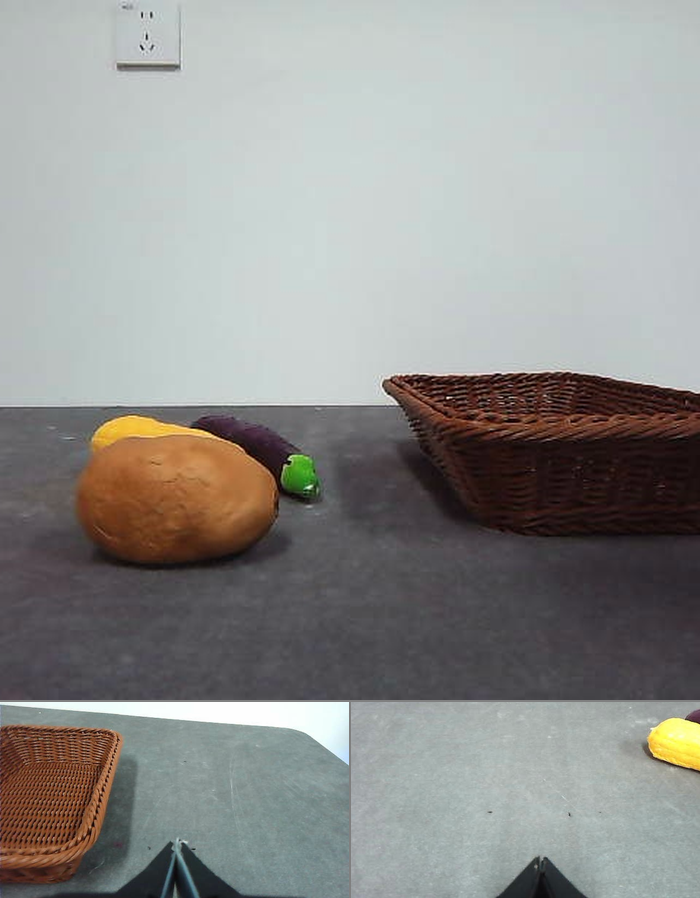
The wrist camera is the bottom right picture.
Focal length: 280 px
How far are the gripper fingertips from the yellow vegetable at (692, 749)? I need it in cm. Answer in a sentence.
The yellow vegetable at (692, 749) is located 23.3 centimeters from the end effector's fingertips.
